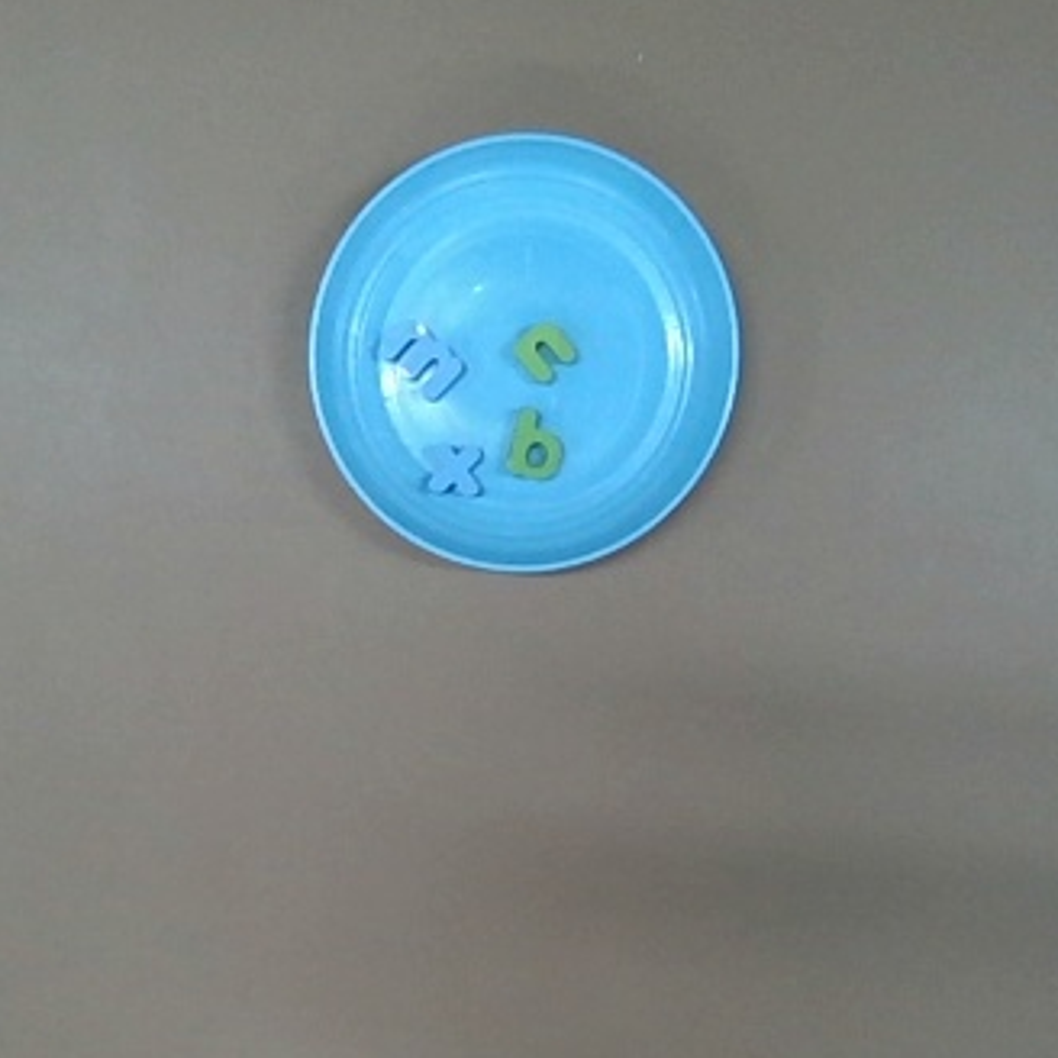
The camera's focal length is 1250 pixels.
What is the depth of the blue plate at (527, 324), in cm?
57.6
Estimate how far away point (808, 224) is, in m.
0.595
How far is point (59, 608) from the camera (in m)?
0.627
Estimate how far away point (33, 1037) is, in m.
0.660
